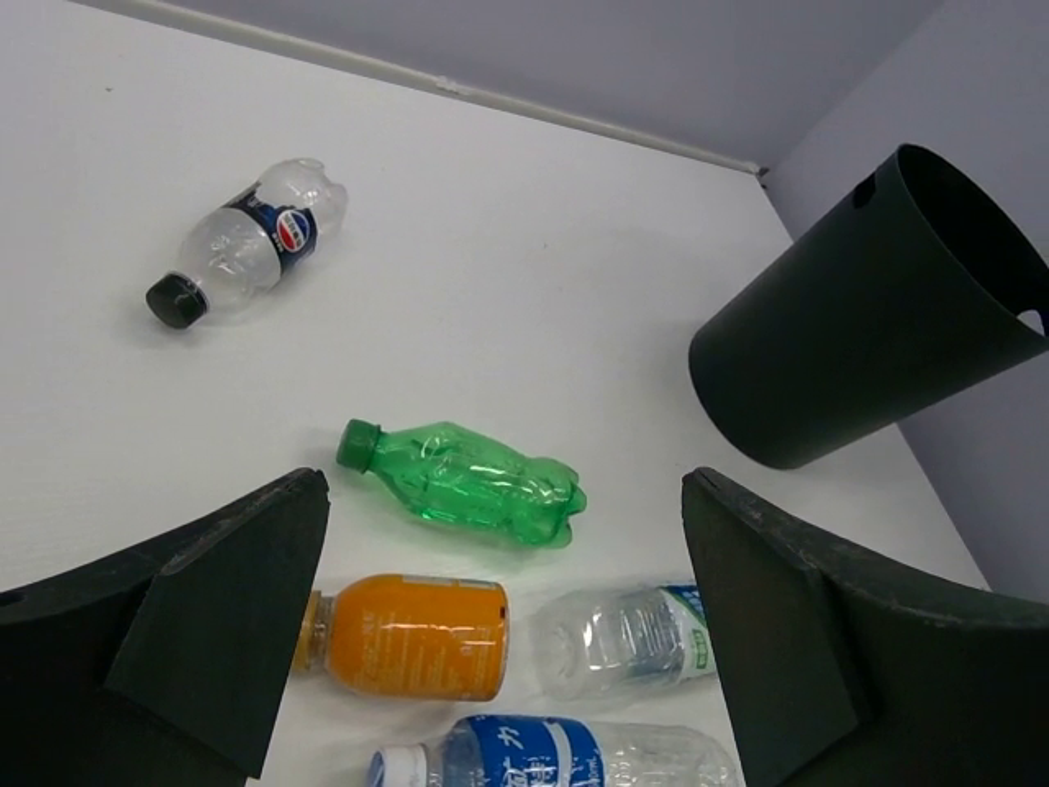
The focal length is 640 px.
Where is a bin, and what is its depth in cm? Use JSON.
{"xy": [869, 320], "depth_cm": 48.3}
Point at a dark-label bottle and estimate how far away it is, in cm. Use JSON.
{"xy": [246, 246], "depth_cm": 40.0}
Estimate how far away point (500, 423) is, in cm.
48.9
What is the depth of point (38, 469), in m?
0.328
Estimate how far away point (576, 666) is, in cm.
37.9
